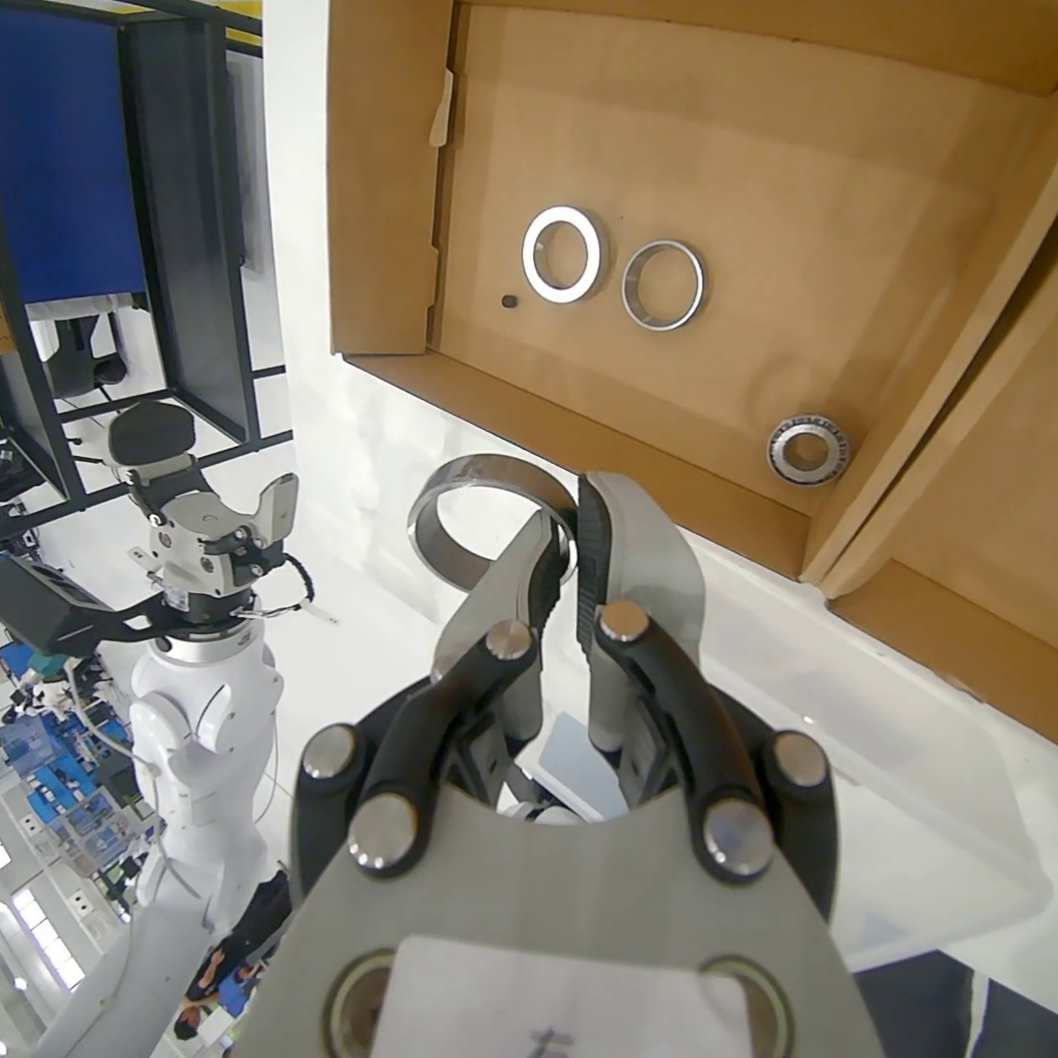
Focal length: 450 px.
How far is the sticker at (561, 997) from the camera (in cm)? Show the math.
Actual size ~ 3.6 cm
Edge pixels: (385, 997), (742, 997)
Size in the image = 742 - 385 = 357 px
Depth = focal length * actual size / size in the image = 450 * 3.6 / 357 = 4.5 cm
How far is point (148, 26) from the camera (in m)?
0.688
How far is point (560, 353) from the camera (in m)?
0.303
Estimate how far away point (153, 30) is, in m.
0.685
